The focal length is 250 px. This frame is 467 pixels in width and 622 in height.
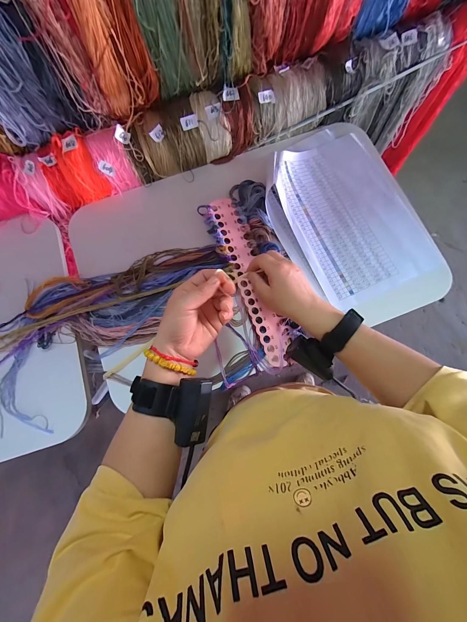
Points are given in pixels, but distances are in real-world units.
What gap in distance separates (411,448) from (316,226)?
1.161ft

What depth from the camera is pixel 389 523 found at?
14.7 centimetres

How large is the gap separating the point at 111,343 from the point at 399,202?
0.55m

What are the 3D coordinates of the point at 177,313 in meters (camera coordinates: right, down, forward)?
(-0.063, 0.003, 0.282)

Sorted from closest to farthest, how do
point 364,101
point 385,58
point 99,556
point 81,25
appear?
point 99,556 < point 81,25 < point 385,58 < point 364,101

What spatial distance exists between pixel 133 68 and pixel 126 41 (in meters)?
0.03

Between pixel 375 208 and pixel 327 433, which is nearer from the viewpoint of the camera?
pixel 327 433

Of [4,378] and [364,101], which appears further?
[364,101]

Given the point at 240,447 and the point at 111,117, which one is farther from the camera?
the point at 111,117

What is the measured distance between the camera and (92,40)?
1.012 feet

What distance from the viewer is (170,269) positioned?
0.42 metres

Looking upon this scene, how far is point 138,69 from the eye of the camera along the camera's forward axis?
1.165 ft

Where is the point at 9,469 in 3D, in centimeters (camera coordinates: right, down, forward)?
(-95.6, 67.8, 107.4)

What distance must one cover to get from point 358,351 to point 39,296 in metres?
0.47

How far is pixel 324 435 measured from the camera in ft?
0.74

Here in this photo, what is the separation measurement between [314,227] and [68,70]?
408mm

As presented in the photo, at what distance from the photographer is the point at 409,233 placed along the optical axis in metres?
0.43

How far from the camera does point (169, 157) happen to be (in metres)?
0.43

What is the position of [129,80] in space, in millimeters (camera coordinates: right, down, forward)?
(-150, -334, 364)

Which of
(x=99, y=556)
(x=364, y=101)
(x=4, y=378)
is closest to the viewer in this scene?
(x=99, y=556)

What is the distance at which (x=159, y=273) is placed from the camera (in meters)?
0.42

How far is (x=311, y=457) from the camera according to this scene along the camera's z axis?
0.697 feet

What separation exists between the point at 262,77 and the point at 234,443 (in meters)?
0.54
